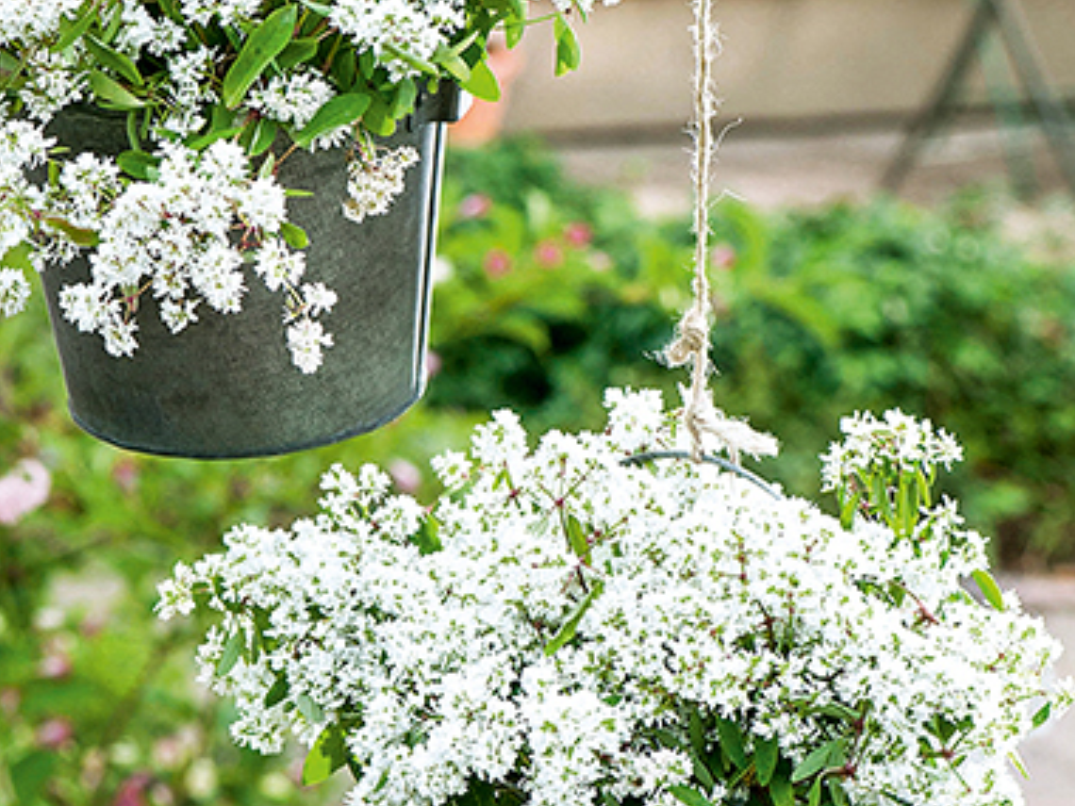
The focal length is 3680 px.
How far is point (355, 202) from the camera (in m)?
1.603
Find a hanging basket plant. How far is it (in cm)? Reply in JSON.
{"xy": [168, 24], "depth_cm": 155.5}
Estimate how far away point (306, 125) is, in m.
1.561
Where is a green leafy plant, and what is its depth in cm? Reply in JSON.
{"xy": [637, 680], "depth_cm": 156.4}
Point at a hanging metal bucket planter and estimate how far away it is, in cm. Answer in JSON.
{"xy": [250, 343], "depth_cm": 162.1}
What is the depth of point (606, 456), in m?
1.622
